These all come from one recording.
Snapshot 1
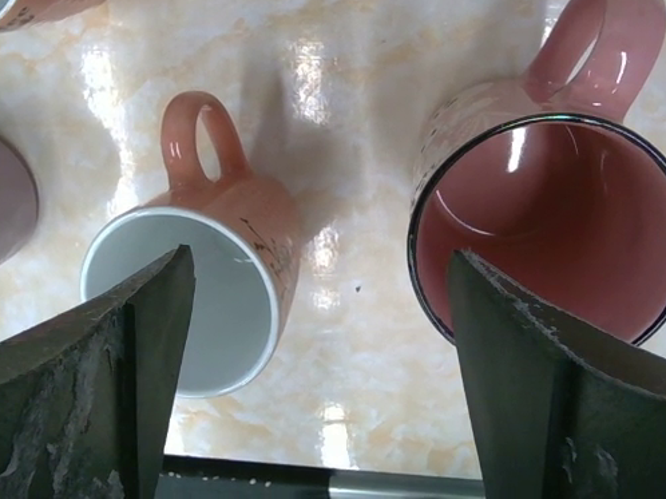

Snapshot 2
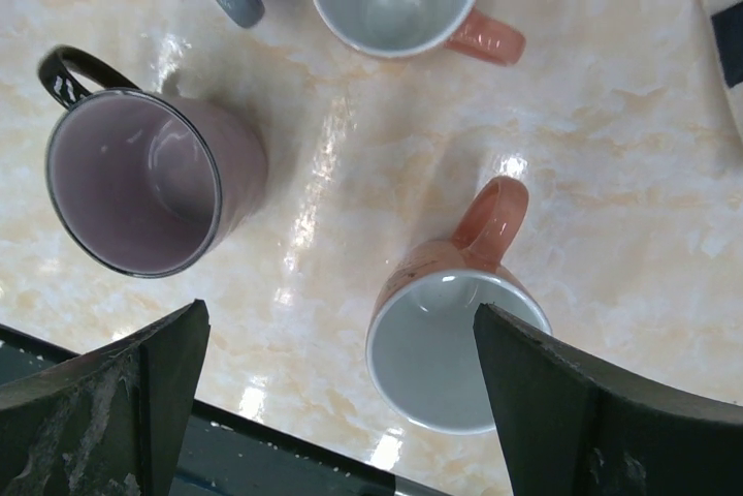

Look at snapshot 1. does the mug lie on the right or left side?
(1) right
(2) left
(2)
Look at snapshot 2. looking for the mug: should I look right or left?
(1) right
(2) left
(2)
